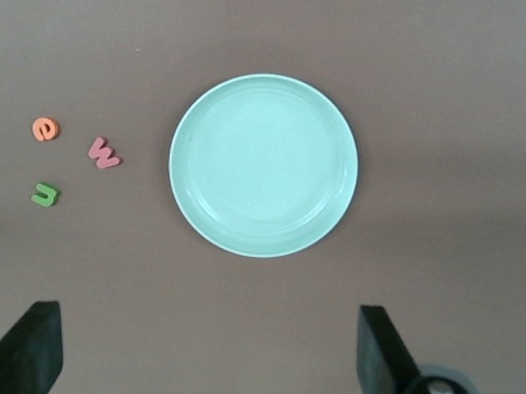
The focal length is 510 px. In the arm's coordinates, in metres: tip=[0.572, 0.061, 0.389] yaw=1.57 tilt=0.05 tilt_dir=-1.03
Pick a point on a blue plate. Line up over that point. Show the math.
Blue plate: at (263, 159)
Going straight down, the gripper lands at: (250, 136)
Offset right in the picture ≈ 0.014 m
Offset up in the picture ≈ -0.026 m
Picture right, in the arm's axes = (cos(yaw), sin(yaw)) = (cos(1.57), sin(1.57)) = (0.001, 1.000)
Picture up, in the arm's axes = (-sin(yaw), cos(yaw)) = (-1.000, 0.001)
Move = offset right * picture right + offset up * picture up = 0.014 * (0.001, 1.000) + (-0.026) * (-1.000, 0.001) = (0.026, 0.014) m
New position = tip + move = (0.572, 0.061) + (0.026, 0.014) = (0.598, 0.075) m
Length of the move = sqrt(0.026^2 + 0.014^2) = 0.030 m
Lined up before the move (within 0.02 m)? 0.030 >= 0.02, so no
